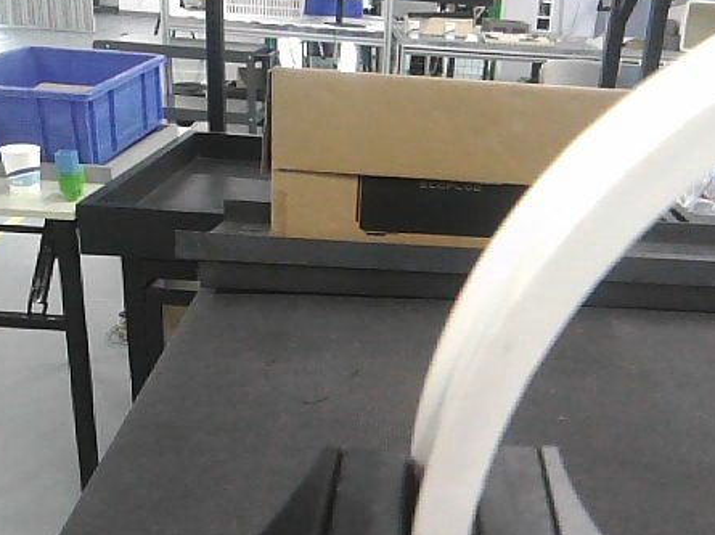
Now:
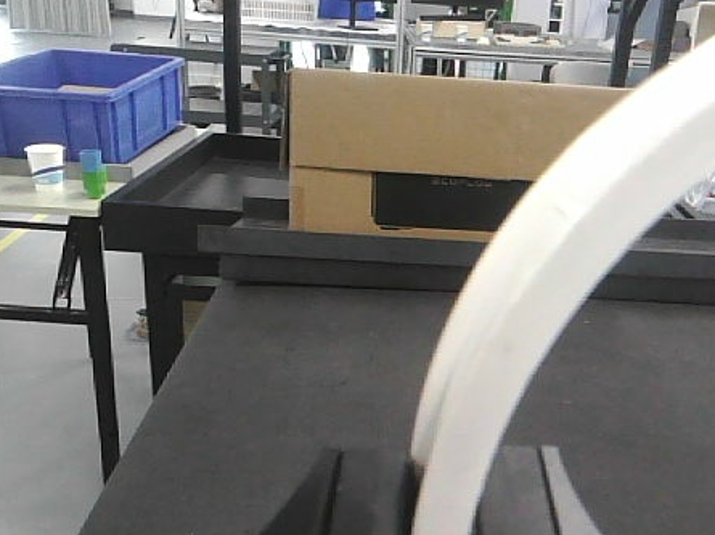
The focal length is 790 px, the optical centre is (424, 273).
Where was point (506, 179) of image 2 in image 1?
[497, 182]
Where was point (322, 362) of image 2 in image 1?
[304, 374]
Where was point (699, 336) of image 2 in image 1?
[695, 345]
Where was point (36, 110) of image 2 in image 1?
[11, 108]
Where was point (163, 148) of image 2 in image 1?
[143, 148]
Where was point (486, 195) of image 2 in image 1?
[475, 199]
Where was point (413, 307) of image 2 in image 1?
[401, 316]
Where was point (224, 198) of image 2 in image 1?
[205, 200]
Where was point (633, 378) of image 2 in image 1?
[628, 390]
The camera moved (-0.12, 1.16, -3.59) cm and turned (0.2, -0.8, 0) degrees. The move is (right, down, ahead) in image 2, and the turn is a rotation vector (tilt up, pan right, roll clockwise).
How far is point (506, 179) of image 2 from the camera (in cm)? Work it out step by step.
In image 1: (497, 182)
Lens distortion: small
With the camera's turn undone = (497, 182) rotated by (-0.2, 0.8, 0) degrees = (508, 185)
Parallax in y = 185 - 179 = 6 px, too small to triangulate
Depth ~ 104.1 cm
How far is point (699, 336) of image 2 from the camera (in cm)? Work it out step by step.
In image 1: (695, 345)
Lens distortion: small
With the camera's turn undone = (695, 345) rotated by (-0.2, 0.8, 0) degrees = (707, 348)
Parallax in y = 348 - 336 = 12 px
Pixels from centre = 348 - 273 = 75 px
Depth = (focal length * move down - pixels from centre * move ahead) / parallax = (790 * 1.16 - 75 * (-3.59)) / 12 = (916.4 - (-269.25)) / 12 = 1185.65 / 12 = 98.8 cm
